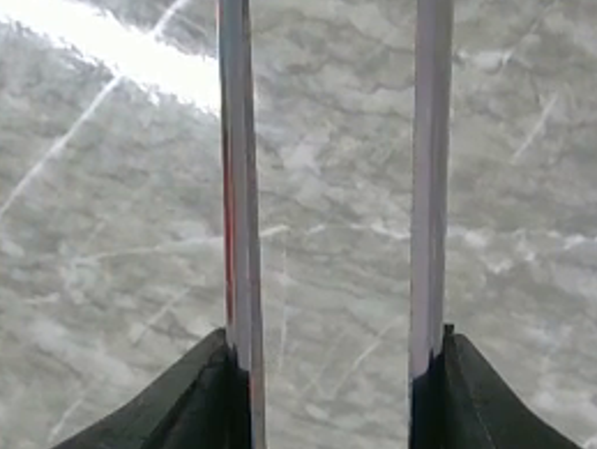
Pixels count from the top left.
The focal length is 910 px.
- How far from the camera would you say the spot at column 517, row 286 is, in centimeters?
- roughly 33.4cm
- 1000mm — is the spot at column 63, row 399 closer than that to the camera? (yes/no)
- yes
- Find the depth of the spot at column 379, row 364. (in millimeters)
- roughly 360mm
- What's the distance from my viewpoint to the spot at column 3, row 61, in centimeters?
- roughly 35.5cm
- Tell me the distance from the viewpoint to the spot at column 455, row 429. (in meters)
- roughly 0.107m
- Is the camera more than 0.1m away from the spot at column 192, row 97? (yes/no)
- yes
